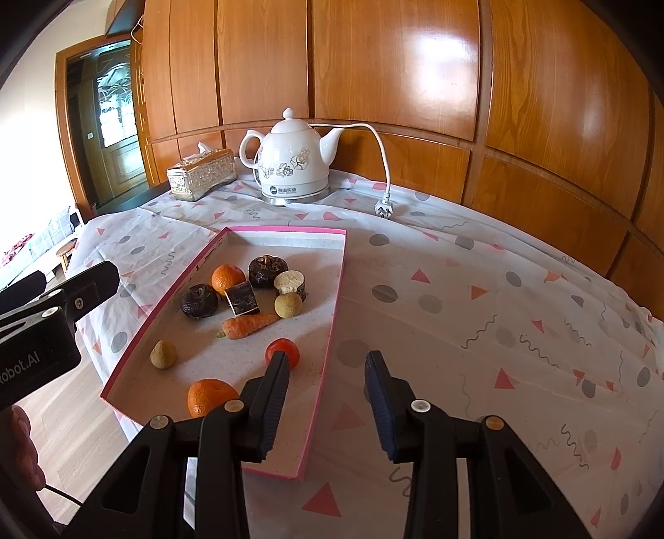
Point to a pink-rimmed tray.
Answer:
(334,299)

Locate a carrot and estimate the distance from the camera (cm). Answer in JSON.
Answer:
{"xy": [248, 326], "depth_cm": 23.1}

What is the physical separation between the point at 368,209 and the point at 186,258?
330 millimetres

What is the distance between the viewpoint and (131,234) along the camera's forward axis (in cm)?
45.2

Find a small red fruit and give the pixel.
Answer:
[293, 351]

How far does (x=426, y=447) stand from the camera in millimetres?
55

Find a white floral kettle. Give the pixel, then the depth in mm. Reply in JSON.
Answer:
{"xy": [294, 160], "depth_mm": 430}

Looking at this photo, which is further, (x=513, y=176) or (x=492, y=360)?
(x=513, y=176)

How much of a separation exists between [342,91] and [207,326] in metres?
0.53

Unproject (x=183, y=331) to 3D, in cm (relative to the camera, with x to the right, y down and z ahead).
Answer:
(-15.1, 4.5, 23.9)

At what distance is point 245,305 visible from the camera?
0.24 meters

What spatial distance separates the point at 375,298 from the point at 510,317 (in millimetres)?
181

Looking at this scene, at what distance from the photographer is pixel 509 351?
223 millimetres

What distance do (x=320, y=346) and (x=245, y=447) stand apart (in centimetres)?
16.8

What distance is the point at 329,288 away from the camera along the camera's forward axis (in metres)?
0.29

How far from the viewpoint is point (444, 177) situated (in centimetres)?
43.0

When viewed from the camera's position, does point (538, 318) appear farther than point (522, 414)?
Yes

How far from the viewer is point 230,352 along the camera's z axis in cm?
22.2

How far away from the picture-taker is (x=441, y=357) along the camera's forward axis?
22.2 cm

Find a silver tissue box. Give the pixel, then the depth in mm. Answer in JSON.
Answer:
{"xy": [201, 174], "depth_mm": 546}

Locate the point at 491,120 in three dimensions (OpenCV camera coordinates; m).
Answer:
(0.294, -0.302, 0.307)

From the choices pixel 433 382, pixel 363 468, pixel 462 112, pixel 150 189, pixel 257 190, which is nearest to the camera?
pixel 363 468
